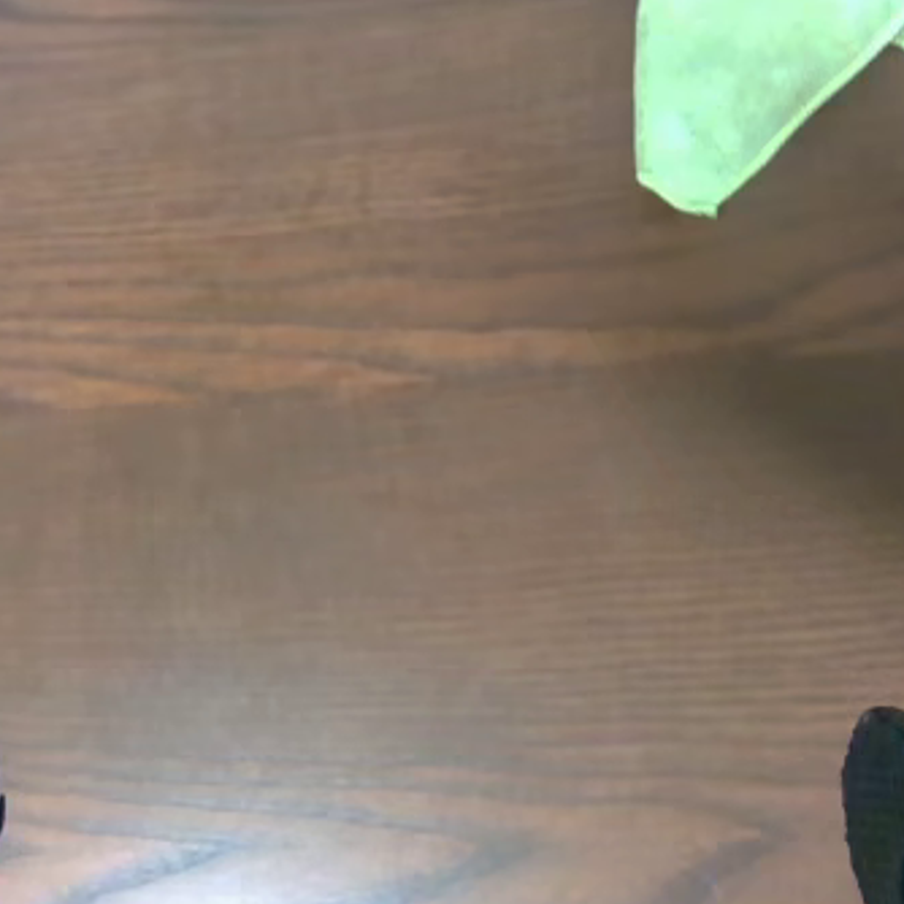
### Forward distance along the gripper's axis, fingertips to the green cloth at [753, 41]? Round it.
34 cm

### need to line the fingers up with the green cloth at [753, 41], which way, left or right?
right

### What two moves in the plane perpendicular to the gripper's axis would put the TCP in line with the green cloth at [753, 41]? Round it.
right 15 cm; up 8 cm

